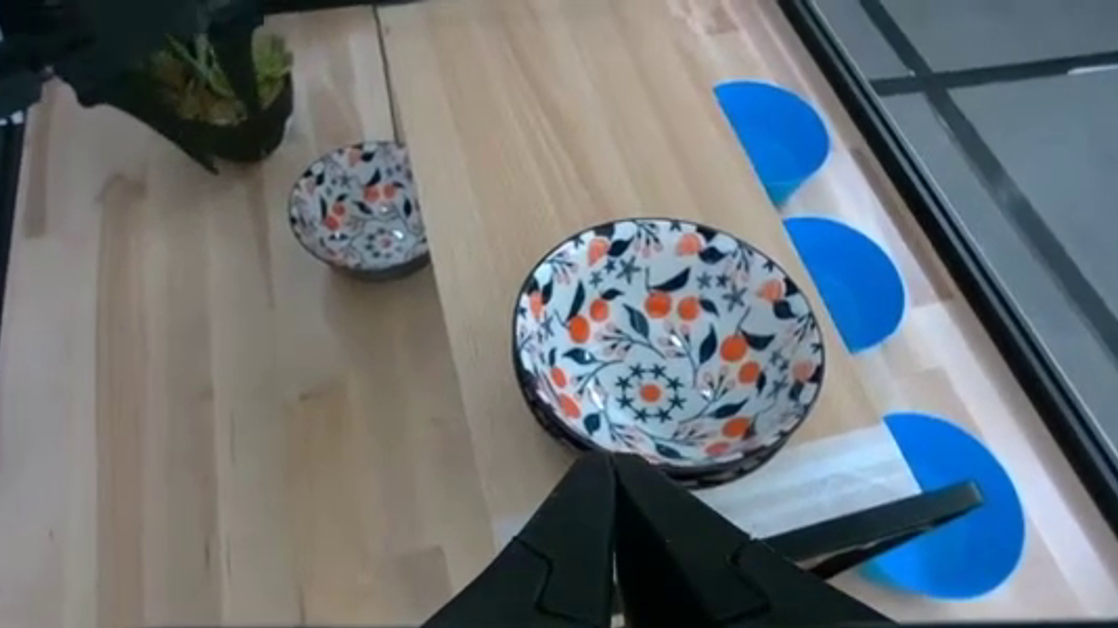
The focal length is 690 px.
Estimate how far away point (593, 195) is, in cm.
37.7
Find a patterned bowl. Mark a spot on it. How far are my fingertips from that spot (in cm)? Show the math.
Where the fingertips would meet: pixel (630, 494), depth: about 10.9 cm
Patterned bowl: pixel (671, 356), depth: about 30.8 cm
Ahead = object depth - fingertip depth = 30.8 - 10.9 = 19.9 cm
Right of the fingertips: about 3.7 cm
Down from the fingertips: about -2.8 cm
Total distance = sqrt(ahead^2 + right^2 + down^2) = sqrt(19.9^2 + 3.7^2 + (-2.8)^2) = 20.4 cm
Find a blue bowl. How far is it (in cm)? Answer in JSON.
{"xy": [777, 124], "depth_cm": 59.2}
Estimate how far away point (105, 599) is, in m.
0.407
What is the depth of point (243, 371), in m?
0.479
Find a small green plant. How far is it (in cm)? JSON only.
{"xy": [185, 70], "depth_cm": 49.3}
